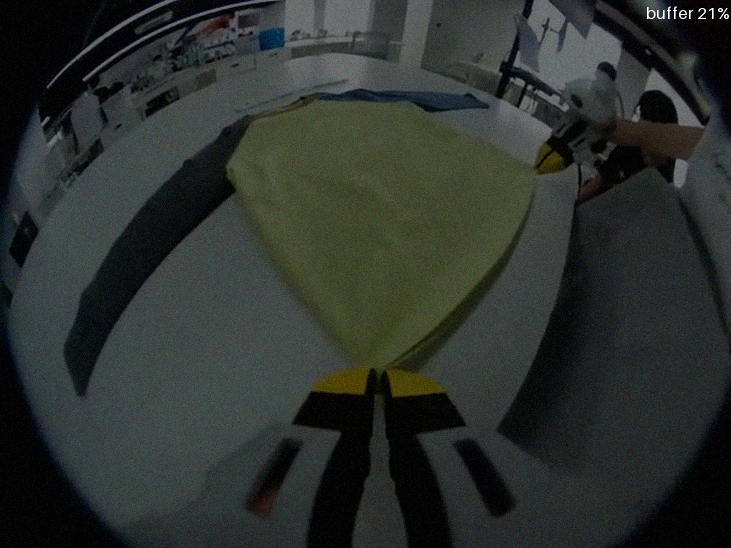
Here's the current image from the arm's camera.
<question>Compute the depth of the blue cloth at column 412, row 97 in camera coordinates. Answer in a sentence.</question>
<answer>From the lens, the blue cloth at column 412, row 97 is about 0.414 metres away.</answer>
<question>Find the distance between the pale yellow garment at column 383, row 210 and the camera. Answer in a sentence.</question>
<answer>From the viewpoint of this photo, the pale yellow garment at column 383, row 210 is 0.203 metres away.</answer>
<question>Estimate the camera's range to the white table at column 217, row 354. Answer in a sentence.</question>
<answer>The camera sees the white table at column 217, row 354 at a depth of 0.127 metres.</answer>
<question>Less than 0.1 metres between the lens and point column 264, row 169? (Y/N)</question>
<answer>N</answer>
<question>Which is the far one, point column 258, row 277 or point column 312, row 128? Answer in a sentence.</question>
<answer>Out of point column 258, row 277 and point column 312, row 128, the one further from the camera is point column 312, row 128.</answer>
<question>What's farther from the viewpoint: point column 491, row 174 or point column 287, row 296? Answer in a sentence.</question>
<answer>Comparing how far point column 491, row 174 and point column 287, row 296 are from the camera, the farther is point column 491, row 174.</answer>
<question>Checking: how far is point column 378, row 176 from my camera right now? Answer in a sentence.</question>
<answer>Measured from the camera, point column 378, row 176 is 0.231 metres away.</answer>
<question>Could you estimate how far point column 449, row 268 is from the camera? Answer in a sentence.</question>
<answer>The camera sees point column 449, row 268 at a depth of 0.178 metres.</answer>
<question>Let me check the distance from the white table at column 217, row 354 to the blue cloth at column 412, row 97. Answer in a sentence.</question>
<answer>distance from the white table at column 217, row 354 to the blue cloth at column 412, row 97 is roughly 0.539 metres</answer>
